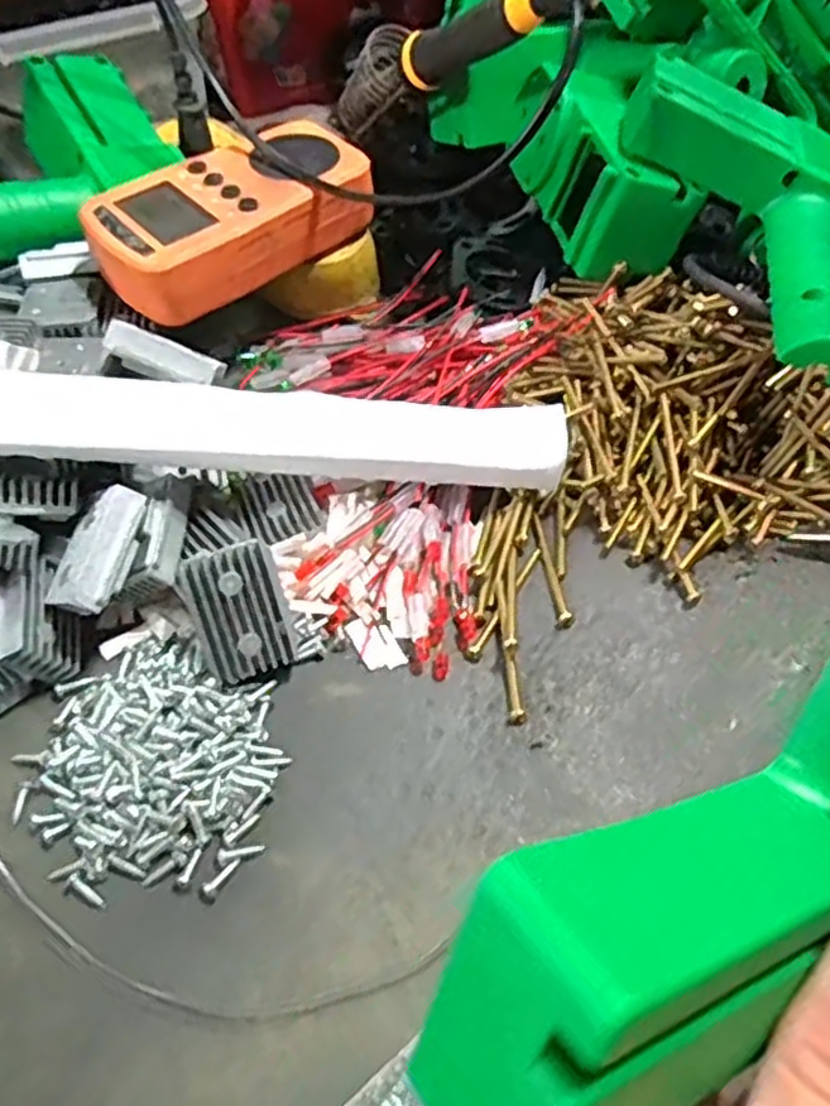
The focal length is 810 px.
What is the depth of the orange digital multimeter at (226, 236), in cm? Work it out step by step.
Edge pixels: (103, 279), (365, 155)
True size ≈ 13.3 cm
Apparent size = √((365 - 103)² + (279 - 155)²) = 290 px
Depth = focal length × true size / apparent size = 810 × 13.3 / 290 = 37.1 cm
